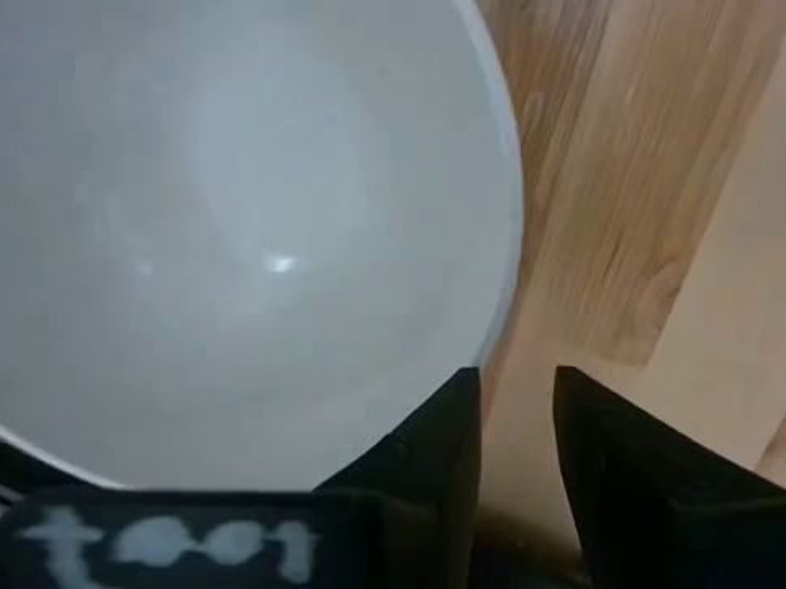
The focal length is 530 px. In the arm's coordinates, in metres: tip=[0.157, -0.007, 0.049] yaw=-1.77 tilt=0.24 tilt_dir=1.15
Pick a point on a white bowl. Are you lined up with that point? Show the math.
White bowl: pixel (225, 213)
Where the gripper would land: (551, 302)
Error right in the picture ~ -0.109 m
Error up in the picture ~ 0.027 m
Picture right, in the arm's axes = (cos(yaw), sin(yaw)) = (cos(-1.77), sin(-1.77)) = (-0.198, -0.980)
Picture up, in the arm's axes = (-sin(yaw), cos(yaw)) = (0.980, -0.198)
Move = error right * picture right + error up * picture up = -0.109 * (-0.198, -0.980) + 0.027 * (0.980, -0.198) = (0.048, 0.101) m
Target = tip + move = (0.157, -0.007) + (0.048, 0.101) = (0.205, 0.094) m
Length of the move = sqrt(0.048**2 + 0.101**2) = 0.112 m
Lined up (within 0.02 m)? 0.112 >= 0.02, so no
